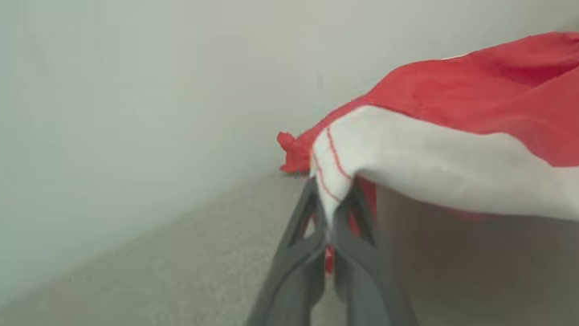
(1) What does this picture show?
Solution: A dark gripper holds up a piece of red and white fabric above a grey surface, with a pale wall behind it.
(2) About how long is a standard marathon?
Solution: About 42 kilometres
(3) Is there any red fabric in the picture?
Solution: Yes, there is red fabric in the picture.
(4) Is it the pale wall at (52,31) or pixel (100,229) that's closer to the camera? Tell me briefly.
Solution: The pale wall at (52,31), it seems.
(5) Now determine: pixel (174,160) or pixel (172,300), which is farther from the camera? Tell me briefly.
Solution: Pixel (174,160), by depth.
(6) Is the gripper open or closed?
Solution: Closed, pinching some fabric
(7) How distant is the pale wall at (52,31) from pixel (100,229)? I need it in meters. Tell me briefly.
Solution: Somewhere around 0.220 meters.
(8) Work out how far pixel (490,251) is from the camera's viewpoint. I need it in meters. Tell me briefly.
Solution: It's 0.220 meters away.
